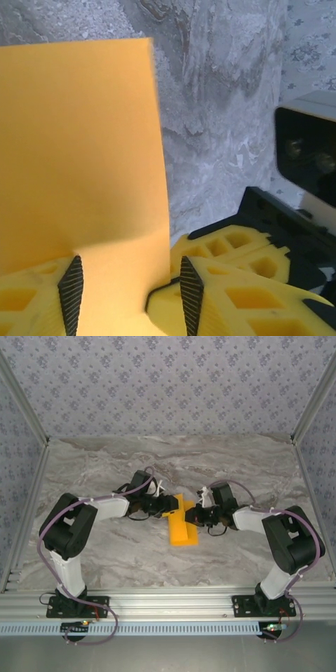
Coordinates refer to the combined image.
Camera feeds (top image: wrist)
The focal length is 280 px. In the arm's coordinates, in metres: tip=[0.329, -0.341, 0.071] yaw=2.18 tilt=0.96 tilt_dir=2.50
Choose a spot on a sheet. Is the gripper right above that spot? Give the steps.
Sheet: pixel (55, 154)
Where the gripper would land: (98, 258)
Error right in the image ≈ -0.014 m
Error up in the image ≈ 0.041 m
Image right, in the arm's axes = (cos(yaw), sin(yaw)) = (cos(2.18), sin(2.18)) = (-0.572, 0.820)
Image up, in the arm's axes = (-sin(yaw), cos(yaw)) = (-0.820, -0.572)
Move = error right × image right + error up × image up = -0.014 × (-0.572, 0.820) + 0.041 × (-0.820, -0.572) = (-0.026, -0.035) m
Goal = tip + move = (0.329, -0.341) + (-0.026, -0.035) = (0.303, -0.376) m
Length of the move = √((-0.026)² + (-0.035)²) = 0.044 m
Lined up (within 0.02 m)? 0.044 ≥ 0.02, so no
